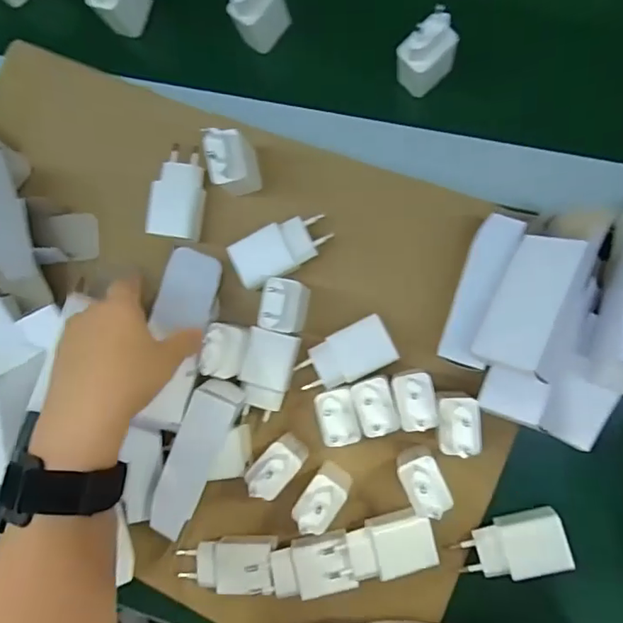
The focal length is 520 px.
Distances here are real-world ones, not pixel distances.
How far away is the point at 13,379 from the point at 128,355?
13.8 cm

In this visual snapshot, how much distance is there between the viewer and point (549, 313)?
32.4 centimetres

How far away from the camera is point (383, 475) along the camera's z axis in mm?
421

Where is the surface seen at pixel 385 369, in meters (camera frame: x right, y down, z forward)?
(0.058, 0.045, 0.411)

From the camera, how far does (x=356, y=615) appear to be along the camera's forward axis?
1.374ft

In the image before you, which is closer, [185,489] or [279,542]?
[185,489]

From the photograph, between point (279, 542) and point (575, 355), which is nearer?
point (575, 355)

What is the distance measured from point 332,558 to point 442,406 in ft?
0.47

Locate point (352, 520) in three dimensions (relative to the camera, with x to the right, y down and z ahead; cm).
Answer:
(3.2, 16.6, 41.5)

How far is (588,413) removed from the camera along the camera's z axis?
1.190ft

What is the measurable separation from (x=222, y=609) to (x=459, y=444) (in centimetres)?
25.1

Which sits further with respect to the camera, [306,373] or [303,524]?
[306,373]

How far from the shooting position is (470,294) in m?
0.36

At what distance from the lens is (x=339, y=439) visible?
360mm

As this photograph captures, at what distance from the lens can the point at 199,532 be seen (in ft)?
1.41

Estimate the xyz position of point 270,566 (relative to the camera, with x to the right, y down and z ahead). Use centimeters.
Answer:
(-3.2, 19.5, 40.0)

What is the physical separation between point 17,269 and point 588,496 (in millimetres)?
553

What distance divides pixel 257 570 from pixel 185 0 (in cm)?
53.2

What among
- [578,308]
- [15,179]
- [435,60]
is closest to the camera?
[578,308]

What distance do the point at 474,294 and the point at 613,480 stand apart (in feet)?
0.89

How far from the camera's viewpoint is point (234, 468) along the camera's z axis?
1.331ft

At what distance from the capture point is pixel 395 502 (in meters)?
0.42

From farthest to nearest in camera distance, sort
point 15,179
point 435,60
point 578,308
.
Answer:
point 15,179 > point 435,60 > point 578,308
